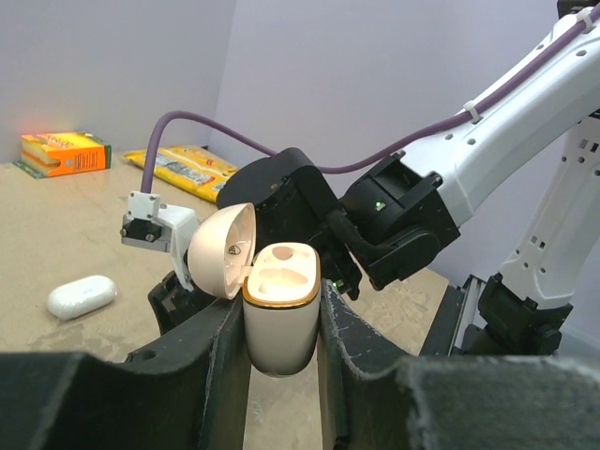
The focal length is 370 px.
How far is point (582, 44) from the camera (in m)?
0.251
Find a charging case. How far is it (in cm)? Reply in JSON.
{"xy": [279, 286], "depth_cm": 10.7}
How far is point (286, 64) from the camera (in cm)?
82.9
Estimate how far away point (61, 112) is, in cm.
64.1
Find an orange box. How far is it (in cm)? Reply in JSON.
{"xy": [57, 154], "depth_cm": 59.3}
